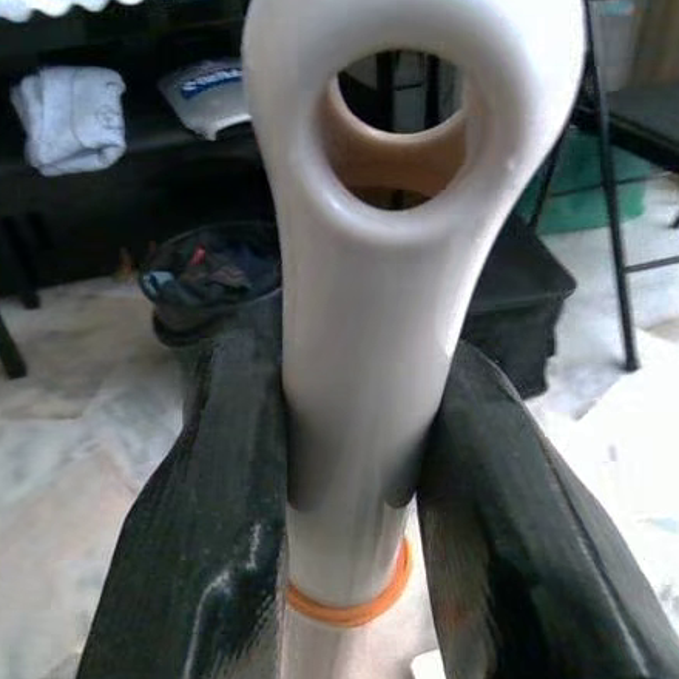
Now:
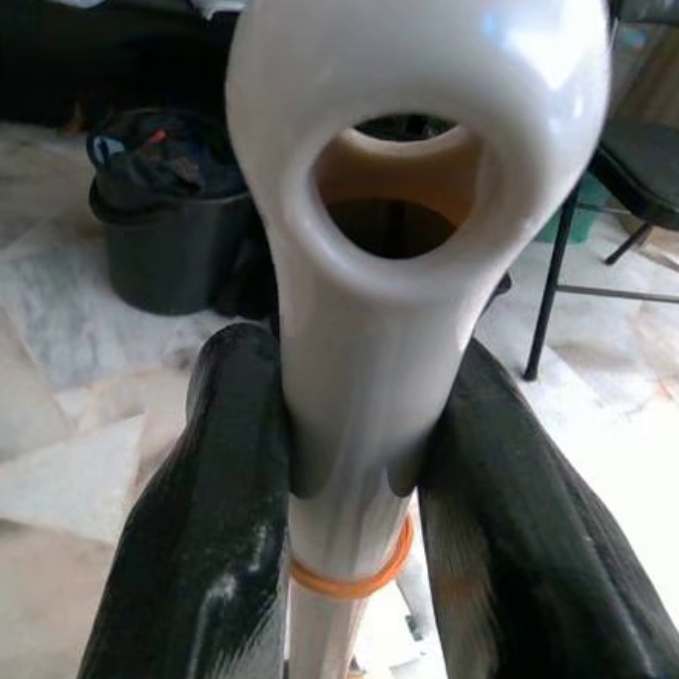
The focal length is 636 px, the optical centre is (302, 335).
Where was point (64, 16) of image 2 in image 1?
[92, 180]
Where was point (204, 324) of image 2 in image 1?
hidden
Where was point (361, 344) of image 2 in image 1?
moved
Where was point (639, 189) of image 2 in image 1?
[675, 147]
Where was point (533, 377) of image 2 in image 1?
[636, 365]
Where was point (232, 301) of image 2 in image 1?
hidden
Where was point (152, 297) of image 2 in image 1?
hidden
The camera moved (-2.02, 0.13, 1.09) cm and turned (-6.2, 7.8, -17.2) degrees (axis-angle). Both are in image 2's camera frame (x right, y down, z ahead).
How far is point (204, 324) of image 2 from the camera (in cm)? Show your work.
Match in image 1: hidden, so can't triangulate
Depth ~ 111.3 cm
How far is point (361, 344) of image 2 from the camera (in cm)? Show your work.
Match in image 1: it moved, so can't triangulate
Depth ~ 6.4 cm
